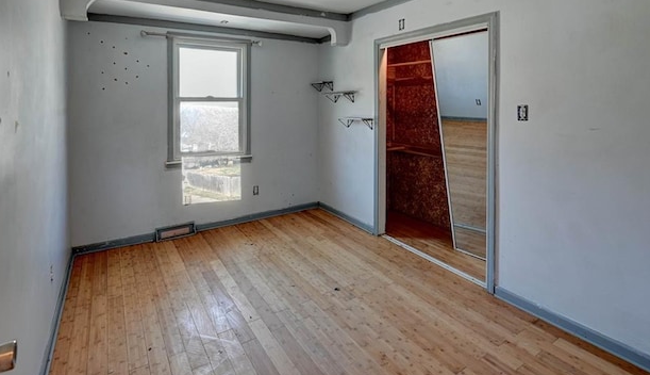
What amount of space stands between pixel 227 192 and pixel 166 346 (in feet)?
8.15

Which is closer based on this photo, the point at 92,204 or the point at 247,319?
the point at 247,319

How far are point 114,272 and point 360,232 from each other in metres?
2.50

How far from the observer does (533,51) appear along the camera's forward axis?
2553mm

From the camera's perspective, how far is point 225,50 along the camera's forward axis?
14.5 feet

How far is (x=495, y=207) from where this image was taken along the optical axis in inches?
114

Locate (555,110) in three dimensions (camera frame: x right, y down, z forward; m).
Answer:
(1.47, -0.49, 2.45)

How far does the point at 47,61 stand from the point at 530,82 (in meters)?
3.11

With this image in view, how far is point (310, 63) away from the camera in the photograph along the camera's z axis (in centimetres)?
501

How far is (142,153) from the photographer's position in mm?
3985

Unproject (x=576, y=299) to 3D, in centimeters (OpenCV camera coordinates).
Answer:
(160, 71, 245)

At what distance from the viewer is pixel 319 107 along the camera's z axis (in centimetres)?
516

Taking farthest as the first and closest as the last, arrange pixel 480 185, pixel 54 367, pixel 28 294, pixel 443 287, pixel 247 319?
pixel 480 185
pixel 443 287
pixel 247 319
pixel 54 367
pixel 28 294

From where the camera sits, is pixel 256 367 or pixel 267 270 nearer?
pixel 256 367

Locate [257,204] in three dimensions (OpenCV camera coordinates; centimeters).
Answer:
(-86, 21, 486)

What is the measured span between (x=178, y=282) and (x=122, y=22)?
2.58m

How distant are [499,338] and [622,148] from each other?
1.32m

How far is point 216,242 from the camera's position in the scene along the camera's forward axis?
4.10 metres

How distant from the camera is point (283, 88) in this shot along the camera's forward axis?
484cm

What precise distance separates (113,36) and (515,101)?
3646 mm

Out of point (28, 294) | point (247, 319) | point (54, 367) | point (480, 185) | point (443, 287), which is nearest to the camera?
point (28, 294)

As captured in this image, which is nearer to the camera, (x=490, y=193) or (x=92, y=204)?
(x=490, y=193)

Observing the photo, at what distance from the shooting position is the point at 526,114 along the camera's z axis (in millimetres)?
2634
